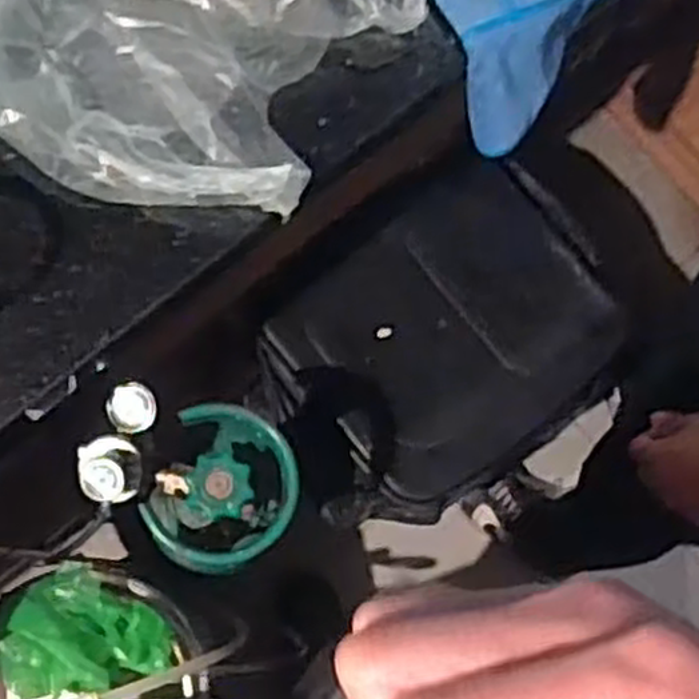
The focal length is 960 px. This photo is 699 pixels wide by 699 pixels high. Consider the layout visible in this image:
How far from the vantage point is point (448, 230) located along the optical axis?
1116 millimetres

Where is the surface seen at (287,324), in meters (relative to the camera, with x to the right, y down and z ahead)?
(-0.070, -0.025, 1.066)

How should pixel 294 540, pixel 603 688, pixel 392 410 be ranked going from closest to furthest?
pixel 603 688, pixel 392 410, pixel 294 540

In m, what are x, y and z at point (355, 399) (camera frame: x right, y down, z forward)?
(0.004, 0.057, 1.074)

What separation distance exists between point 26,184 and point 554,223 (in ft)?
2.065

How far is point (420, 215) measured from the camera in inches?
43.59

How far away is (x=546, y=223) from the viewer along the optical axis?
3.742ft

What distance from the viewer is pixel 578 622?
0.663 ft

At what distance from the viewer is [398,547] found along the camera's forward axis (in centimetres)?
143.0

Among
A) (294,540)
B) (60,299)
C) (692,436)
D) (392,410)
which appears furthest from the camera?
(294,540)

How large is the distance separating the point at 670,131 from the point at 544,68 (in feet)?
2.671

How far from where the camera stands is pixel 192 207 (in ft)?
2.333

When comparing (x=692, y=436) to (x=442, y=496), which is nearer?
(x=692, y=436)

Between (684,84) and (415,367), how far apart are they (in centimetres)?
72.1

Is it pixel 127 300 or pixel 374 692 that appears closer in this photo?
pixel 374 692

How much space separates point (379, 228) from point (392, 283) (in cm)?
6.0

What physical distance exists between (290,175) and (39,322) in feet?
0.662

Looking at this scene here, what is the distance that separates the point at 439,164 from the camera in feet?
3.620

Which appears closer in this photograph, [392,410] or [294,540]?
[392,410]

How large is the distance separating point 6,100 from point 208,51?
0.151 metres

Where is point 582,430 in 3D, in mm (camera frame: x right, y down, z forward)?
(330, 124, 1476)

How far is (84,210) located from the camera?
2.282ft

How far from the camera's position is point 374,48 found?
74.7 centimetres
